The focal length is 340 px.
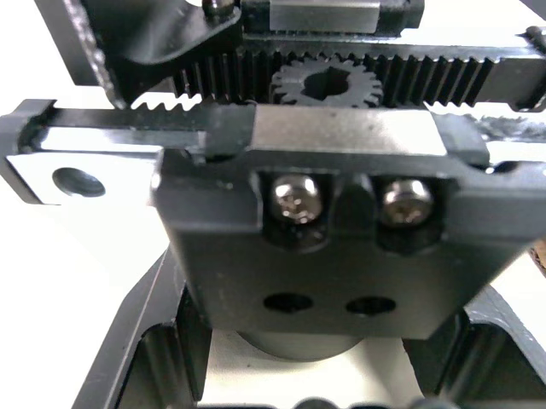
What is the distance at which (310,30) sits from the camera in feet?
0.198

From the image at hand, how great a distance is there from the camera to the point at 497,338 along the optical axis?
0.062 metres

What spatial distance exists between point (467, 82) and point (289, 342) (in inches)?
2.57

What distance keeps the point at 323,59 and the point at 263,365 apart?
7.0 cm

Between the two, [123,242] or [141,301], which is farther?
[123,242]

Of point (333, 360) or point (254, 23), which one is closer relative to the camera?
point (254, 23)

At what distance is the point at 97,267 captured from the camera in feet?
0.324

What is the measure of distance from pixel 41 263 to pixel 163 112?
7.9cm

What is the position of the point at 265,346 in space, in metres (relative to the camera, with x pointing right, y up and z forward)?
(-0.001, -0.035, 0.081)

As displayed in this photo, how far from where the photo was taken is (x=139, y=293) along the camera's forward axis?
0.072 metres

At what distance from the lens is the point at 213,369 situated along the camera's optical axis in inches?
3.13

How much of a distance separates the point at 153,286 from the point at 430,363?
65 mm

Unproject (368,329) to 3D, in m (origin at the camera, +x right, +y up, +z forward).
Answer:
(0.019, -0.025, 0.066)

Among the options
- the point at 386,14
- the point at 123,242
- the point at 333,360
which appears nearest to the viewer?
the point at 386,14

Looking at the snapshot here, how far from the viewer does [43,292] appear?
0.308 feet

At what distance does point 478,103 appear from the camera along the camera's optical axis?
0.066 meters

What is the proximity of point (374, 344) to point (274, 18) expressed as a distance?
79 mm

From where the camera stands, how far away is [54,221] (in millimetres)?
110

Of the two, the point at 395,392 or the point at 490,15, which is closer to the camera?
the point at 395,392

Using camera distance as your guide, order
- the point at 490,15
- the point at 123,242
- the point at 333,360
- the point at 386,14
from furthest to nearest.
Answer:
the point at 490,15
the point at 123,242
the point at 333,360
the point at 386,14

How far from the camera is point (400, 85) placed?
0.203 feet

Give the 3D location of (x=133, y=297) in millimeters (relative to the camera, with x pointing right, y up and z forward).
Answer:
(-29, -20, 71)

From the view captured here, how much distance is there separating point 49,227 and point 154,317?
70mm
